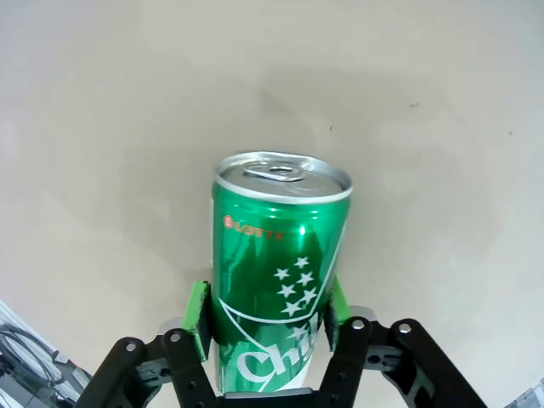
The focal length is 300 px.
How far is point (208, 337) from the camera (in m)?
0.119
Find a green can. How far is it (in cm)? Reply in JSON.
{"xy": [280, 208], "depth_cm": 9.0}
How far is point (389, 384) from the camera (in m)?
0.195
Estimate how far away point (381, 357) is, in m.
0.095
